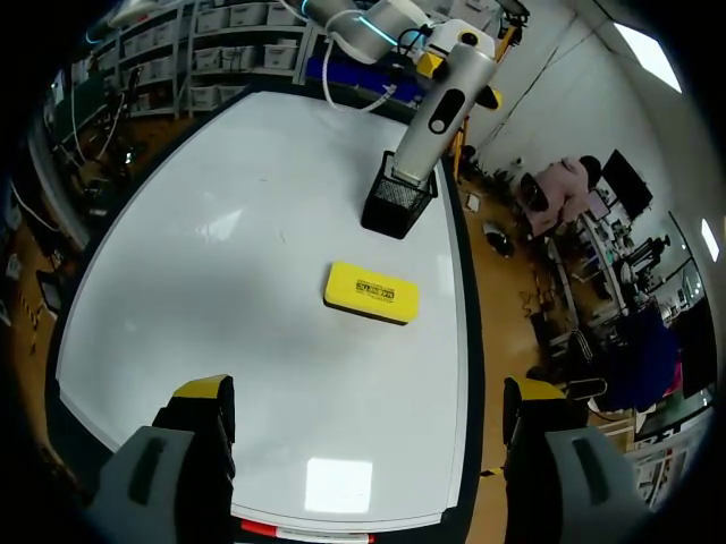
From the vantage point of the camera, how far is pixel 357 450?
20.3 cm

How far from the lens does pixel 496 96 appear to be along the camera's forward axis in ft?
0.533

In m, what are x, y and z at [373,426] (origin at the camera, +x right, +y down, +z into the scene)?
(0.005, 0.160, 0.221)

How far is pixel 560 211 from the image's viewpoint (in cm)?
124.8

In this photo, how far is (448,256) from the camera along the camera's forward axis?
0.378 meters

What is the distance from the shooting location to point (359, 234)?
0.343 m

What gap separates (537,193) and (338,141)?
4.717 feet

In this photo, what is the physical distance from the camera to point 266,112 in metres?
0.455

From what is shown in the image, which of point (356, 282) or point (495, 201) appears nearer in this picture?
point (356, 282)

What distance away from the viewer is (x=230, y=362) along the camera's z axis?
0.209 metres

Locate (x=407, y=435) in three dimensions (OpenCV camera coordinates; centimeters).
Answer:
(4.4, 17.8, 22.4)

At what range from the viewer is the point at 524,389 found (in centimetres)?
7.0

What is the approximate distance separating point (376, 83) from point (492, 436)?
240.6 cm

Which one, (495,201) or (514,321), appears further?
(495,201)

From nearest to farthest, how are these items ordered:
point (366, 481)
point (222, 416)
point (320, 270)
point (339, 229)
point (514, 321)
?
1. point (222, 416)
2. point (366, 481)
3. point (320, 270)
4. point (339, 229)
5. point (514, 321)

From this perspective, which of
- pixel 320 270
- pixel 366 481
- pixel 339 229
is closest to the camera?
pixel 366 481

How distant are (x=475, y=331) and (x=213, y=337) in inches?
13.52

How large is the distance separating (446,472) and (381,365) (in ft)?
0.549

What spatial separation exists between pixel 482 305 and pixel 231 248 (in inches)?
59.18

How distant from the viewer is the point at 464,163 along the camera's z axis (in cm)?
207.9

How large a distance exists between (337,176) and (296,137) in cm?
15.4

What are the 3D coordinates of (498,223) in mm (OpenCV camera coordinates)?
(1234, -511, 2003)

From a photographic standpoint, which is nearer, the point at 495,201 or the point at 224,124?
the point at 224,124
